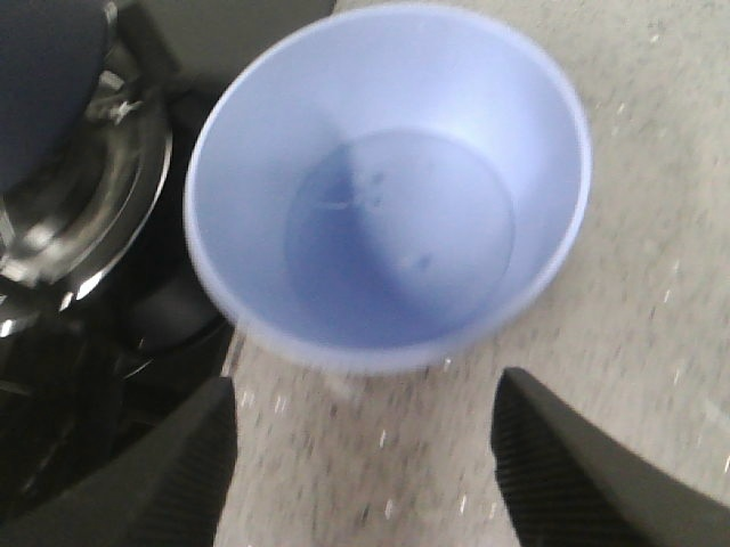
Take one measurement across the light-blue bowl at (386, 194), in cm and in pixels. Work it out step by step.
True size ≈ 14.5 cm
Edges: (186, 188), (587, 188)
Size in the image = 587 - 186 = 401 px
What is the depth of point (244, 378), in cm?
25.7
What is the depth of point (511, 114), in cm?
23.6
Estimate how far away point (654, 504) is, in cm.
6.8
